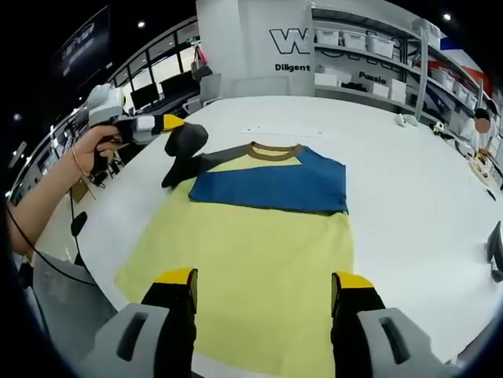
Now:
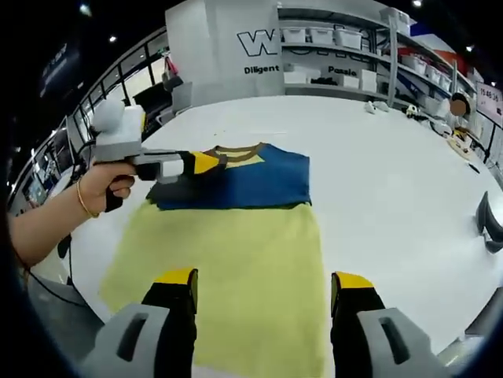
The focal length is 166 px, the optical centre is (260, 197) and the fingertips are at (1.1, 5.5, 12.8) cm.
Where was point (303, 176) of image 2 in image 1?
[341, 185]
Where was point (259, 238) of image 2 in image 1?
[293, 241]
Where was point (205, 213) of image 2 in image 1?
[240, 209]
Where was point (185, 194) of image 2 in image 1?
[219, 188]
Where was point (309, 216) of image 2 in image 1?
[345, 226]
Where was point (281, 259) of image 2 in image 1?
[316, 265]
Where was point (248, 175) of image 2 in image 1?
[286, 176]
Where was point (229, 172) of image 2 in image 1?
[265, 171]
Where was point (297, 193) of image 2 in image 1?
[335, 201]
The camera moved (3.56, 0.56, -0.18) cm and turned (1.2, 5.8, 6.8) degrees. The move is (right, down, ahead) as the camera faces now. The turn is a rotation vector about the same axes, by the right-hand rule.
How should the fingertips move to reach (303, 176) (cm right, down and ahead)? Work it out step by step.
In image 1: (341, 185)
Lens distortion: too large to triangulate
Estimated depth ≈ 29.5 cm
Right of the camera ≈ 7.9 cm
Down from the camera ≈ -3.7 cm
From the fingertips = (right, down, depth) − fingertips = (7.9, -3.7, 29.5) − (1.1, 5.5, 12.8) = (6.8, -9.2, 16.7) cm
Between the fingers? no
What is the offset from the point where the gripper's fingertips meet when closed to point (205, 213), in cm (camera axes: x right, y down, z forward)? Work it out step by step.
In image 1: (240, 209)
Lens distortion: too large to triangulate
Estimated depth ≈ 27.0 cm
Right of the camera ≈ -9.4 cm
Down from the camera ≈ 2.7 cm
From the fingertips = (right, down, depth) − fingertips = (-9.4, 2.7, 27.0) − (1.1, 5.5, 12.8) = (-10.5, -2.8, 14.2) cm
Between the fingers? no
